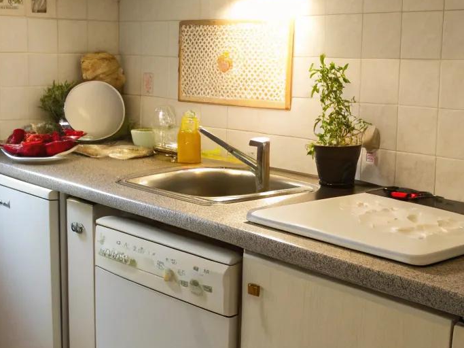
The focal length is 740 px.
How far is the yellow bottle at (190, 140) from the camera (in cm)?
255.7
